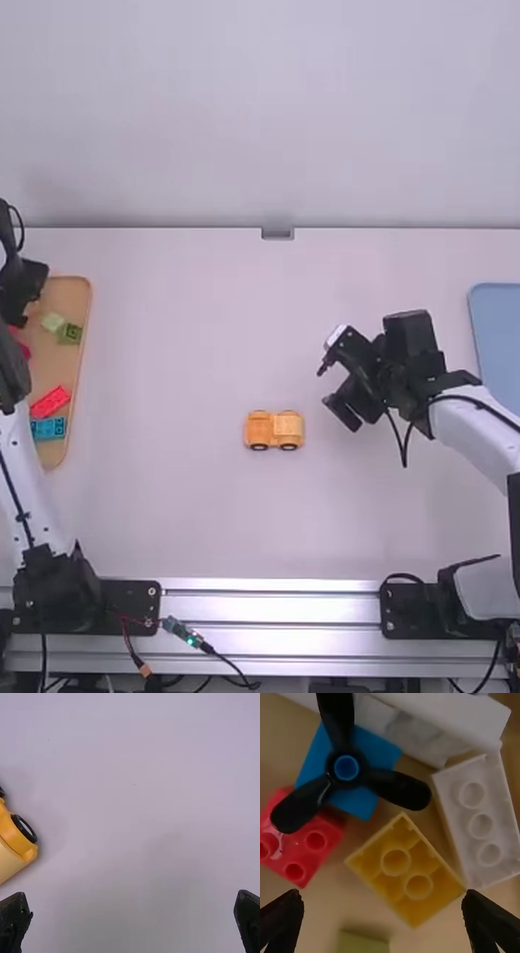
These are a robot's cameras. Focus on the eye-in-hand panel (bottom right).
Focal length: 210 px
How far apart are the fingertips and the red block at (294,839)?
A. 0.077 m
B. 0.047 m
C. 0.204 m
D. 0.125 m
B
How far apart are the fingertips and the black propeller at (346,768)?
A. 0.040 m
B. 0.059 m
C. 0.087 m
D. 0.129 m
B
